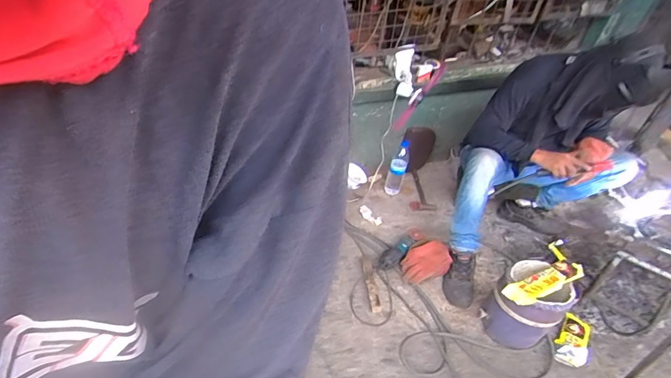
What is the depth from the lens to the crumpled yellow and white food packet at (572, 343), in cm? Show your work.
Edges: (572, 313), (572, 367)
True size across the view ≈ 19.5 cm
Apparent size = 367 - 313 = 54 px
Focal length ≈ 410 px
Distance from the camera = focal length · true size / apparent size = 410 · 19.5 / 54 = 148.1 cm
